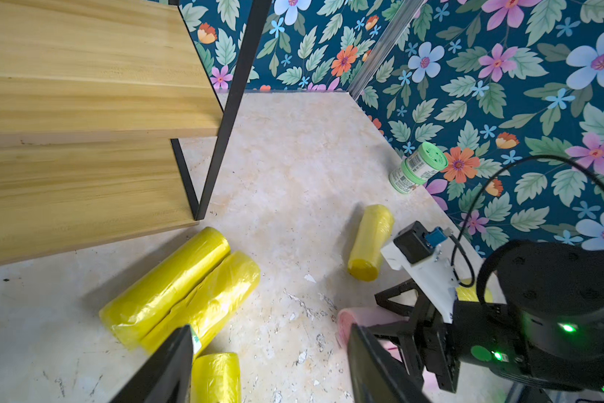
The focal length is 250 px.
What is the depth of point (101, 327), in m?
0.261
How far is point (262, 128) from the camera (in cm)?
53.8
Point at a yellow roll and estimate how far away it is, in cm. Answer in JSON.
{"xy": [140, 306], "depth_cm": 24.3}
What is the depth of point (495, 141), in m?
0.588
